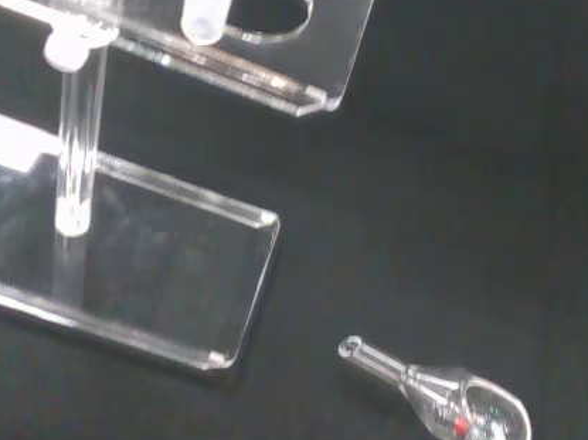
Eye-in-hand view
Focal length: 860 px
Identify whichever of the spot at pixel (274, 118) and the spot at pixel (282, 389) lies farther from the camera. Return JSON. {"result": "spot at pixel (274, 118)"}
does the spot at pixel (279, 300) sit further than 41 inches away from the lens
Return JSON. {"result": false}
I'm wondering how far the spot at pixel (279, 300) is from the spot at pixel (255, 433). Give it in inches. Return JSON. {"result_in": 2.9}
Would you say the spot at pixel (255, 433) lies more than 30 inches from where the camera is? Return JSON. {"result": false}
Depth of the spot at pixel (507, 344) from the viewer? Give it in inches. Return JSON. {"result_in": 18.8}
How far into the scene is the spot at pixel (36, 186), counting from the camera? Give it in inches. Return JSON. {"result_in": 18.3}
